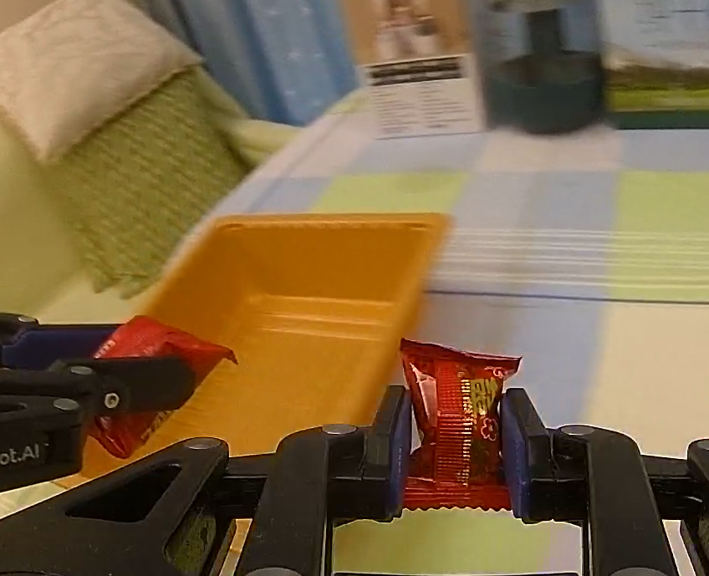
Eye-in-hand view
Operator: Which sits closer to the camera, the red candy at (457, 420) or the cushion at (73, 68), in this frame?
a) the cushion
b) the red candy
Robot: b
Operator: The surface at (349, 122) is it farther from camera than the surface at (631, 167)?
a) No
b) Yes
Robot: b
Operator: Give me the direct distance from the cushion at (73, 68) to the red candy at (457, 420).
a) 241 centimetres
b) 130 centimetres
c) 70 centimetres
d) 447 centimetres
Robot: b
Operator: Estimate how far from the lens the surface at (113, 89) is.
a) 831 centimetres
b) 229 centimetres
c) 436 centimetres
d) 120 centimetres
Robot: d
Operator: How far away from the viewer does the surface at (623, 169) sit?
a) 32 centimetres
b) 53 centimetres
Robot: b
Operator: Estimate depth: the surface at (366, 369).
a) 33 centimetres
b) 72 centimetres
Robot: a
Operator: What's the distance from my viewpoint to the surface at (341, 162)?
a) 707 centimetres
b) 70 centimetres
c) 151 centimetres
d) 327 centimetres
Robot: b
